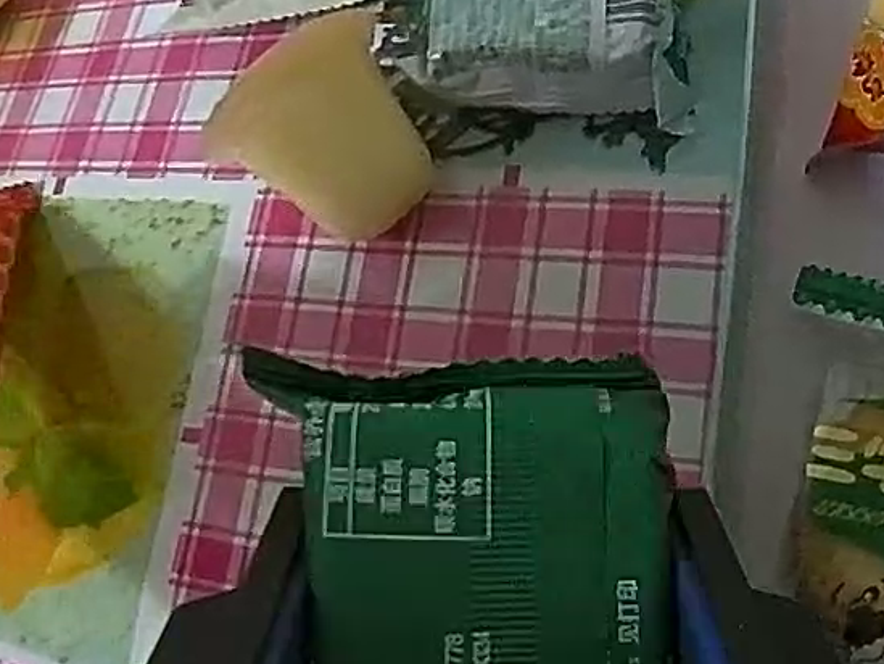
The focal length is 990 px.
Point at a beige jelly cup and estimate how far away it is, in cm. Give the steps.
Location: (316, 124)
Edges: (274, 45), (350, 240)
Apparent span = sqrt((350 - 274)^2 + (240 - 45)^2) = 209 px
Actual span ≈ 4.4 cm
Depth = focal length * actual span / apparent span = 990 * 4.4 / 209 = 20.8 cm
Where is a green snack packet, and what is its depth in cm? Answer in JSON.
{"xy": [485, 510], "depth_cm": 10.3}
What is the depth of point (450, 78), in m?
0.204
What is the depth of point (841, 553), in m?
0.147
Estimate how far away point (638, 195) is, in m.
0.203
